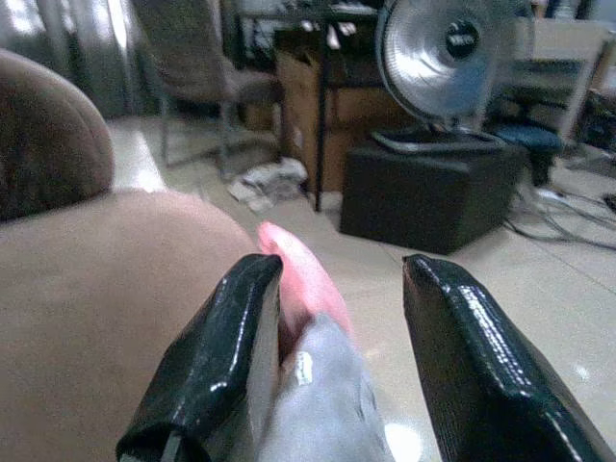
**Question:** Tell me the distance from the viewpoint to the spot at pixel x=328, y=56. Give it in inches.
**Answer:** about 45.5in

**Question:** How do the spot at pixel x=392, y=72 and the spot at pixel x=330, y=299 compare, which is closer to the camera?
**Answer:** the spot at pixel x=330, y=299

**Question:** Estimate how far from the lens the spot at pixel x=333, y=15 is. Give it in inches.
**Answer:** about 43.2in

